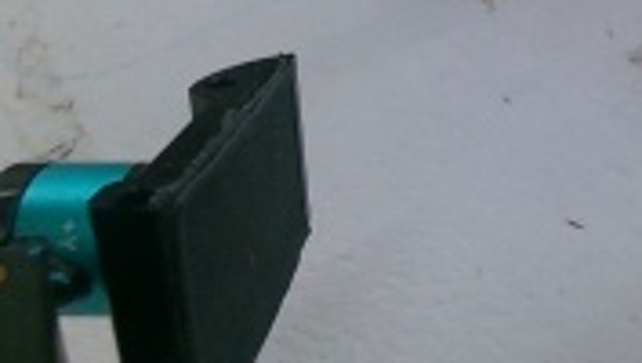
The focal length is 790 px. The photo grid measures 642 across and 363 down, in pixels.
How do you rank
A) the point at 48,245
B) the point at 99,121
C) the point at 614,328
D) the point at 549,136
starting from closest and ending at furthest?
the point at 48,245
the point at 614,328
the point at 549,136
the point at 99,121

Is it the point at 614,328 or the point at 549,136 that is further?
the point at 549,136

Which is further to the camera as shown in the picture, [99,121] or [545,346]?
[99,121]

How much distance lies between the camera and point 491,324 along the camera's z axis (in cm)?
15.6

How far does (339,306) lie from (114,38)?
0.11 meters

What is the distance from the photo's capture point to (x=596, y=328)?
151 millimetres

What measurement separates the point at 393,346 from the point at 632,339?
0.153ft

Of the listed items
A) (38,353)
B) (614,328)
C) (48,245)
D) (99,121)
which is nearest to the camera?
(38,353)

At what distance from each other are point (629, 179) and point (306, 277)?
7.5cm

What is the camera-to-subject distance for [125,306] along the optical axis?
0.250 feet

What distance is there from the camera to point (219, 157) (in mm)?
81

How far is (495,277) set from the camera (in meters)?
0.16

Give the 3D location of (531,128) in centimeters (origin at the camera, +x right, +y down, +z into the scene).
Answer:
(5.1, -1.2, 18.6)

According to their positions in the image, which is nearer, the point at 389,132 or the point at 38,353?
the point at 38,353

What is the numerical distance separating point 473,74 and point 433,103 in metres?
0.01

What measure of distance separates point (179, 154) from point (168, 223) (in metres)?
0.01

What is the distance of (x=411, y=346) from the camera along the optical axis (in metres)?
0.16

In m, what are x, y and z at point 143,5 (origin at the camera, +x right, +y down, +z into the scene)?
(-0.051, -0.052, 0.243)

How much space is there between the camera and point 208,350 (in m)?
0.08

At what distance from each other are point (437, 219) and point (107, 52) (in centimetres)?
11.0

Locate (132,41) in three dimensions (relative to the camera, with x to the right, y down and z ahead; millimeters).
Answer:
(-51, -39, 233)

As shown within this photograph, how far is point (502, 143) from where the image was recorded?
0.18 meters

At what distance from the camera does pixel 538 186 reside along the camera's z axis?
175 mm
